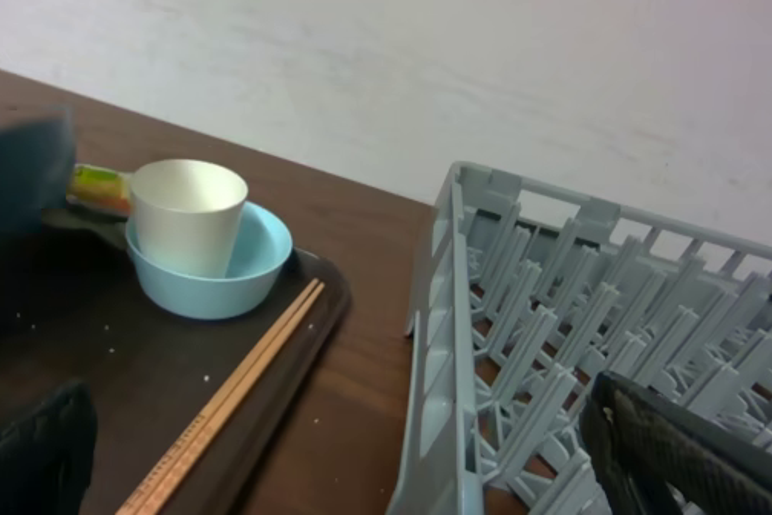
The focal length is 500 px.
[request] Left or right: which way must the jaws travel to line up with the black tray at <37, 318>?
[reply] Left.
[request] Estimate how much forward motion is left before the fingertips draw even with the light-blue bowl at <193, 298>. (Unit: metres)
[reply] About 0.210 m.
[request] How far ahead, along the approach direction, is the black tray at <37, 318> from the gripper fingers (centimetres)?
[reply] About 19.4 cm.
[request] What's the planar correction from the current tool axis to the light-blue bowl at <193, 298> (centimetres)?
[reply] 9.2 cm to the left, then 10.2 cm down.
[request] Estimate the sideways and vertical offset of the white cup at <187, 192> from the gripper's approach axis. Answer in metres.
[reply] 0.102 m to the left, then 0.045 m down.
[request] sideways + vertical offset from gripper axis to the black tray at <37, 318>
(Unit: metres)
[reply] 0.190 m to the left, then 0.108 m down.
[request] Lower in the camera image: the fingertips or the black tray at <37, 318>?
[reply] The fingertips.
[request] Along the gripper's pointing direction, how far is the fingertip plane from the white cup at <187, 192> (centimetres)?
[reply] About 25.7 cm.
